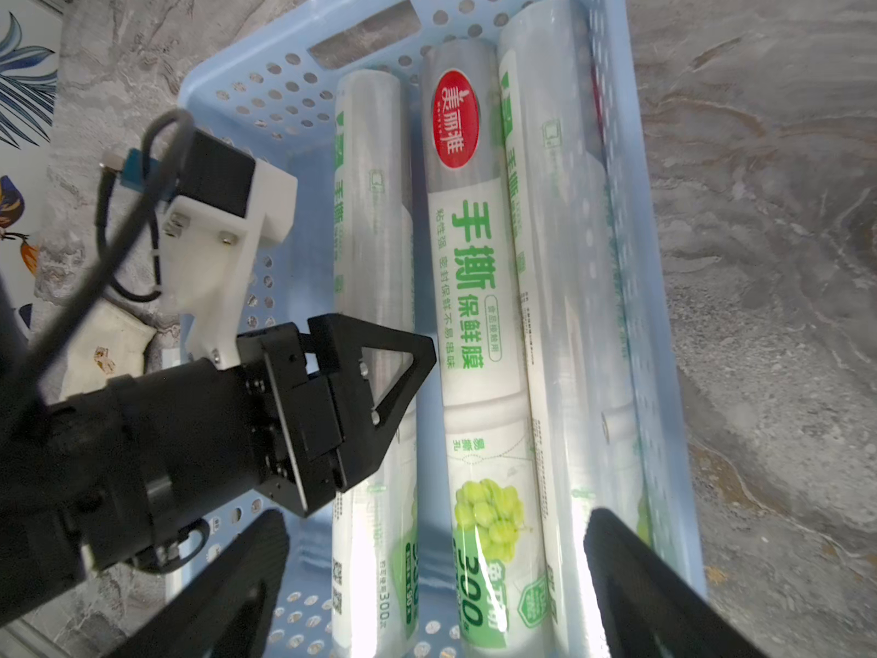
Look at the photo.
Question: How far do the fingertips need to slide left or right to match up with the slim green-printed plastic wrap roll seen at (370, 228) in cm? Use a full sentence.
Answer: Compared with the fingertips, the slim green-printed plastic wrap roll seen at (370, 228) sits off to the side by 4.2 cm left.

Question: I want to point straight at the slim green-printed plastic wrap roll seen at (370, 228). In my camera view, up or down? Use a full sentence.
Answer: To line up on the slim green-printed plastic wrap roll seen at (370, 228), the camera view shows the gripper should go up.

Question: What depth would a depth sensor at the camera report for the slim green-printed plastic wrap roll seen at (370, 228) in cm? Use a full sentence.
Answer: Relative to the camera, the slim green-printed plastic wrap roll seen at (370, 228) sits at a depth of 20.5 cm.

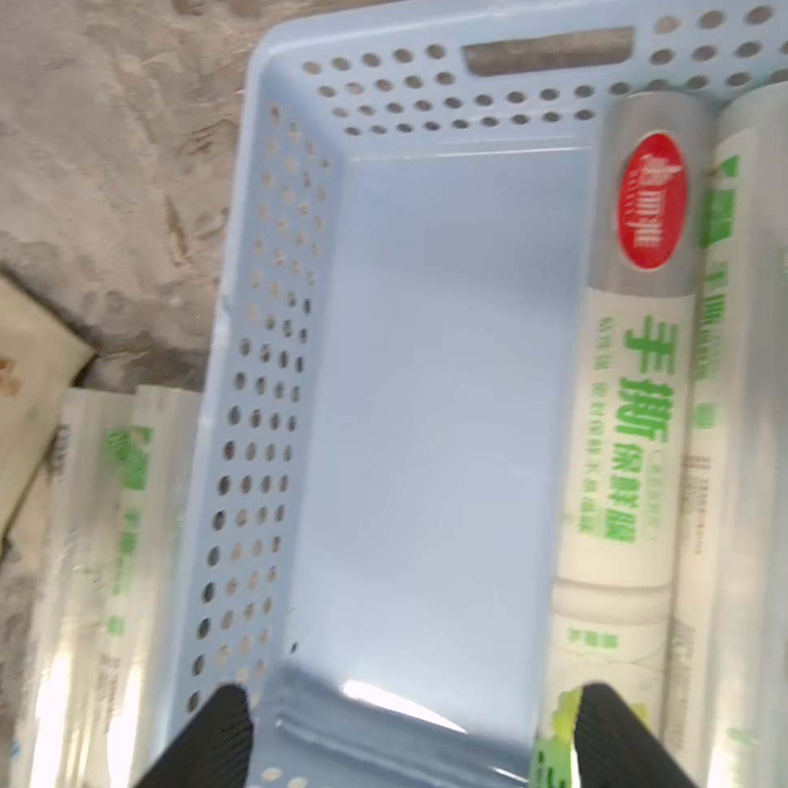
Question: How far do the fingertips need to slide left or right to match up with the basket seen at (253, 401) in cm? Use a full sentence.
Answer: Compared with the fingertips, the basket seen at (253, 401) sits off to the side by 8.2 cm left.

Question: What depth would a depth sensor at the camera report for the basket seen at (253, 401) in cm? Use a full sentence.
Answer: Relative to the camera, the basket seen at (253, 401) sits at a depth of 26.1 cm.

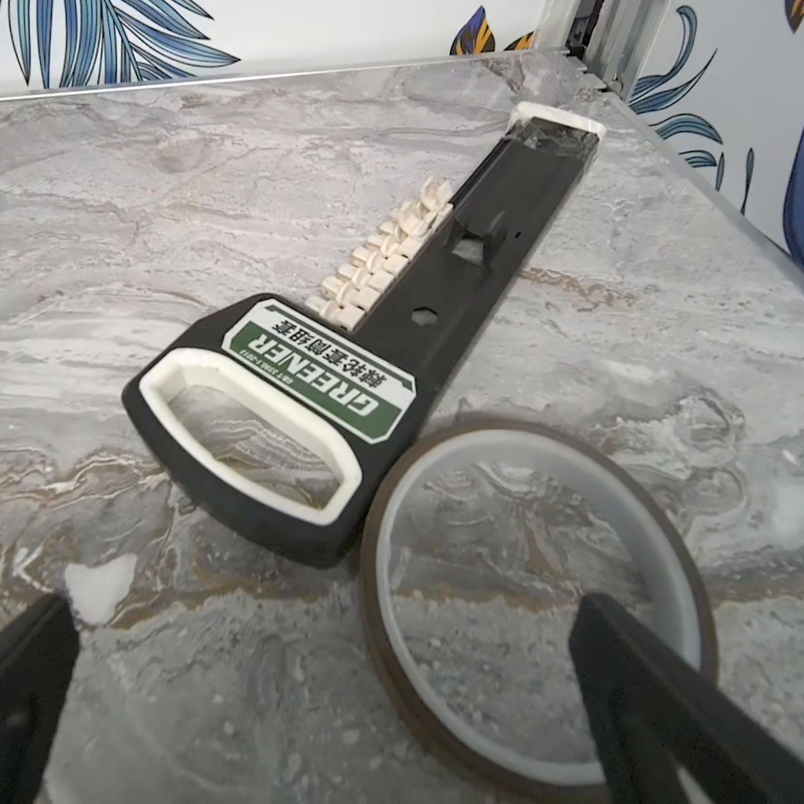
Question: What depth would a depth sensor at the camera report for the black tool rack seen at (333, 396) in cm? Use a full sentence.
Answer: Relative to the camera, the black tool rack seen at (333, 396) sits at a depth of 18.0 cm.

